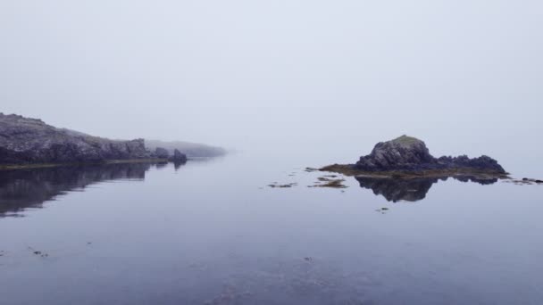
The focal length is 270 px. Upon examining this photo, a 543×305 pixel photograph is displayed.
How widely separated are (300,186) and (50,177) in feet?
209

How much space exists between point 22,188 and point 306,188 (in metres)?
59.1

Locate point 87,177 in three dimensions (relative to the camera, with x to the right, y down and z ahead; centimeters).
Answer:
(-4995, 689, 7356)

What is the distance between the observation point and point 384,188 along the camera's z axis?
67.8 metres

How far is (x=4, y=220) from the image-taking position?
31.8 meters

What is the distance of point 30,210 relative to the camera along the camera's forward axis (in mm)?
37469

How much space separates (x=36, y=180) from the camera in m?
62.5

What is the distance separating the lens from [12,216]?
33844 mm

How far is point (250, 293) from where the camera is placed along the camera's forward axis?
18766mm

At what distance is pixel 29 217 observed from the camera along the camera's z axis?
3400 centimetres

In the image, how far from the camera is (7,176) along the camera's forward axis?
2635 inches

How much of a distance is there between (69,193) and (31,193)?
5.84m

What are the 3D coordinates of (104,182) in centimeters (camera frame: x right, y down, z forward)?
(-4177, 746, 6775)

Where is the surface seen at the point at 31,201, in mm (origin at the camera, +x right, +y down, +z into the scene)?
(-37962, 7705, 43000)

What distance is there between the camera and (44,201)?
43.0 m
